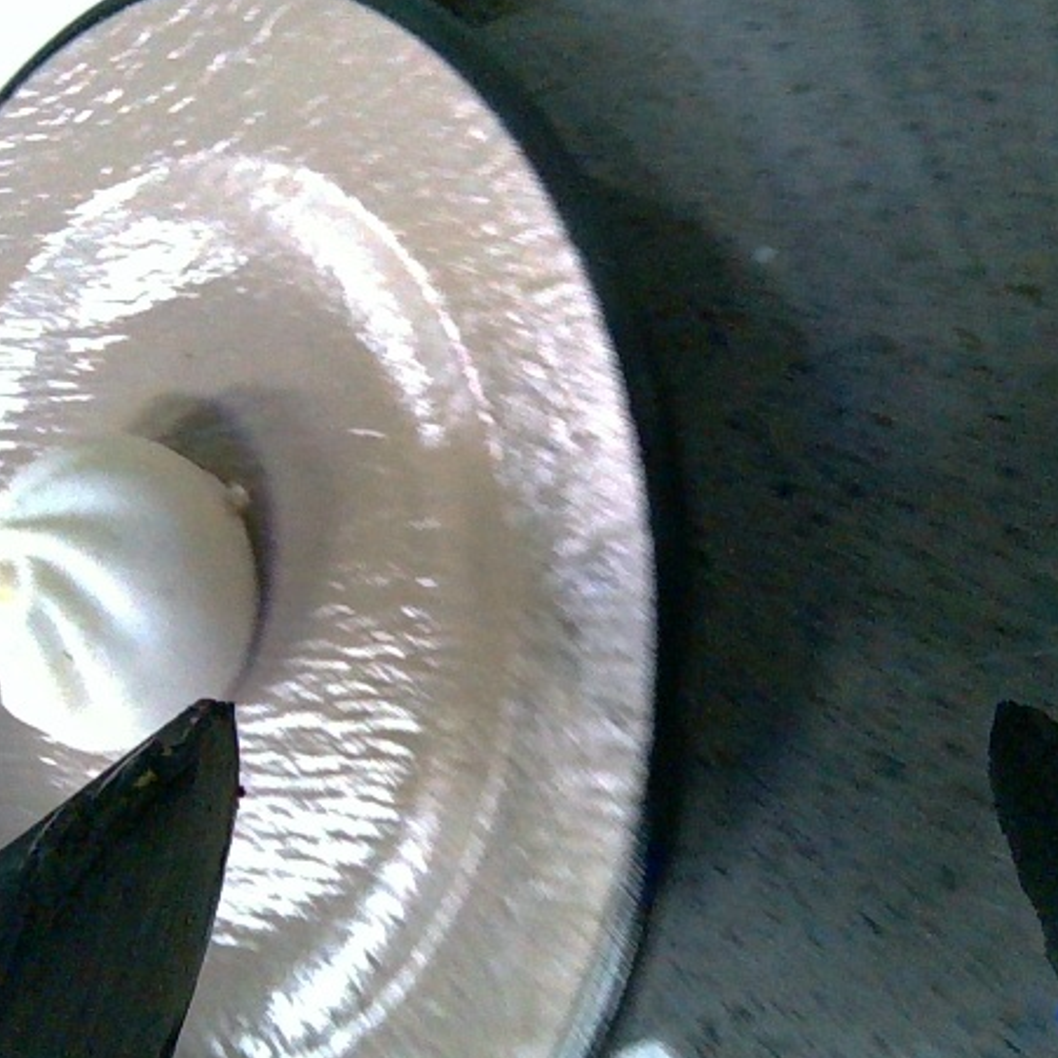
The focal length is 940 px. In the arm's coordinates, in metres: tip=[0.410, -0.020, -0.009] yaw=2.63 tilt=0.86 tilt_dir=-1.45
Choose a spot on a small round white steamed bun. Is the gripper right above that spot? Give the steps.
Small round white steamed bun: pixel (106, 594)
Where the gripper would land: (629, 726)
Offset right in the picture ≈ -0.090 m
Offset up in the picture ≈ 0.016 m
Picture right, in the arm's axes = (cos(yaw), sin(yaw)) = (cos(2.63), sin(2.63)) = (-0.872, 0.490)
Picture up, in the arm's axes = (-sin(yaw), cos(yaw)) = (-0.490, -0.872)
Move = offset right · picture right + offset up · picture up = -0.090 · (-0.872, 0.490) + 0.016 · (-0.490, -0.872) = (0.071, -0.058) m
Goal = tip + move = (0.410, -0.020) + (0.071, -0.058) = (0.481, -0.078) m
Distance to move = √(0.071² + (-0.058)²) = 0.092 m
Lined up (within 0.02 m)? 0.092 ≥ 0.02, so no
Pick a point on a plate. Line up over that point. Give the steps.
Plate: pixel (252, 231)
Where the gripper would land: (629, 726)
Offset right in the picture ≈ -0.080 m
Offset up in the picture ≈ 0.083 m
Picture right, in the arm's axes = (cos(yaw), sin(yaw)) = (cos(2.63), sin(2.63)) = (-0.872, 0.490)
Picture up, in the arm's axes = (-sin(yaw), cos(yaw)) = (-0.490, -0.872)
Move = offset right · picture right + offset up · picture up = -0.080 · (-0.872, 0.490) + 0.083 · (-0.490, -0.872) = (0.029, -0.112) m
Goal = tip + move = (0.410, -0.020) + (0.029, -0.112) = (0.439, -0.132) m
Distance to move = √(0.029² + (-0.112)²) = 0.116 m
Lined up to begin with (within 0.02 m)? 0.116 ≥ 0.02, so no
